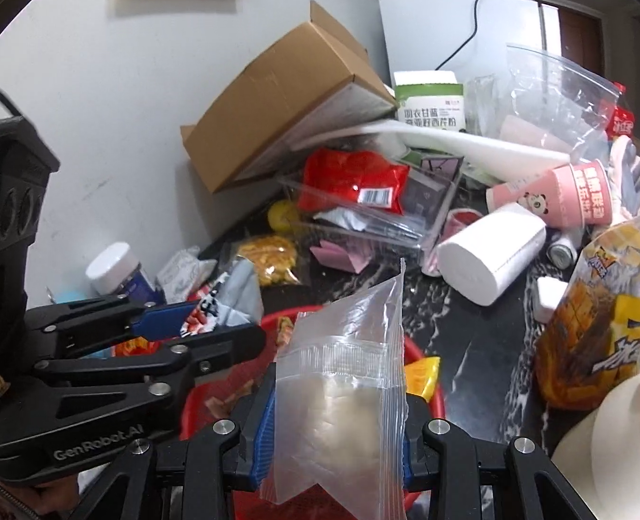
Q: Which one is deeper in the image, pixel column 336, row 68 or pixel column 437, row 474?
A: pixel column 336, row 68
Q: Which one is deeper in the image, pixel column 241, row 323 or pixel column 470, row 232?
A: pixel column 470, row 232
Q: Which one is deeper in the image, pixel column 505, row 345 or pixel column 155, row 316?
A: pixel column 505, row 345
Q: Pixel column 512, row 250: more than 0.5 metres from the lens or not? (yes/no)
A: no
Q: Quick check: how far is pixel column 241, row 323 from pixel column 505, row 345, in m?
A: 0.24
